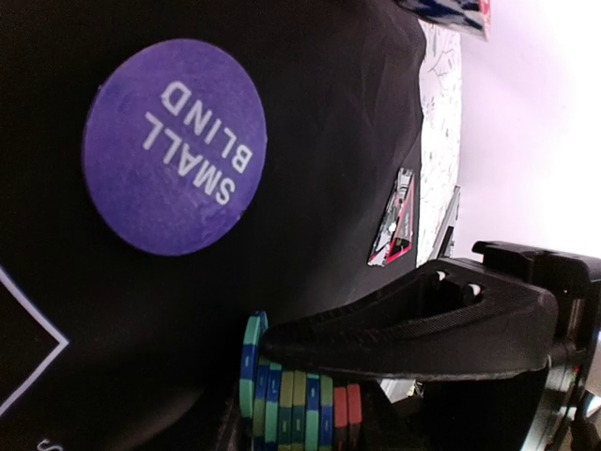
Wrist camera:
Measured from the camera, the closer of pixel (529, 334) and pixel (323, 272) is pixel (529, 334).
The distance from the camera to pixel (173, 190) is 63mm.
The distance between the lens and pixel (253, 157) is 80mm.
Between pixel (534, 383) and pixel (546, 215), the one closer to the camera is pixel (534, 383).
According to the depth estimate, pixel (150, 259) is 65mm from the camera.
